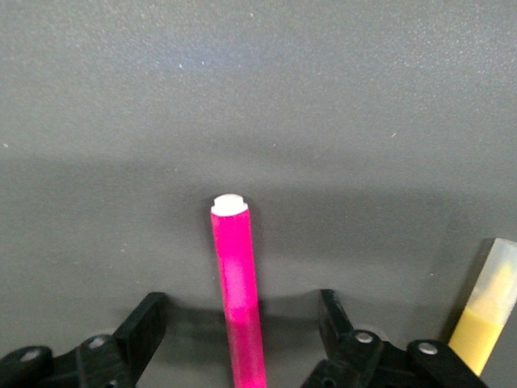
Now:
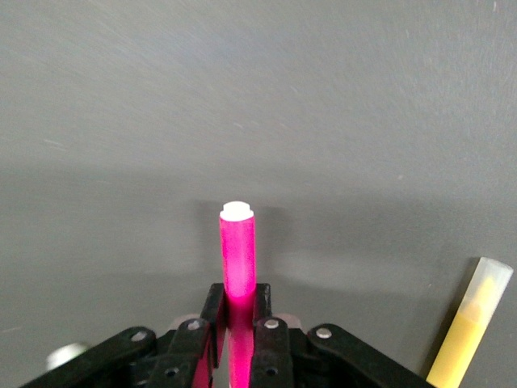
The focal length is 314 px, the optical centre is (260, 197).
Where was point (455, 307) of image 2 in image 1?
[462, 302]
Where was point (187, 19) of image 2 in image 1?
out of view
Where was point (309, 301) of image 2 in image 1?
[281, 298]
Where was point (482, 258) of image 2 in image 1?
[498, 239]
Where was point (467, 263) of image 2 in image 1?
[478, 246]
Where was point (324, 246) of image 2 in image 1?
[298, 228]
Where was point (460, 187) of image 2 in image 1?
[470, 148]
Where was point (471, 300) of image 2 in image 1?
[483, 292]
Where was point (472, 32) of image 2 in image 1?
out of view
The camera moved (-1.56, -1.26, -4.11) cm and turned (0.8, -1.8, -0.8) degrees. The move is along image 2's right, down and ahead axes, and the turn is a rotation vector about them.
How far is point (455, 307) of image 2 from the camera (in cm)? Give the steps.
Match in image 1: (462, 302)
Lens distortion: small
With the camera's turn undone = (462, 302) rotated by (-0.8, 1.8, 0.8) degrees = (476, 312)
Shift in x = 476 - 455 = 21 px
Pixels from centre = 476 - 260 = 216 px
Depth = (focal length × move right - pixels from centre × move ahead) / shift = (314 × (-1.56) - 216 × (-4.11)) / 21 = (-489.84 - (-887.76)) / 21 = 397.92 / 21 = 18.9 cm
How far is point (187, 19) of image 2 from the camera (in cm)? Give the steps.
Match in image 1: out of view, so can't triangulate
Depth ≈ 15.5 cm
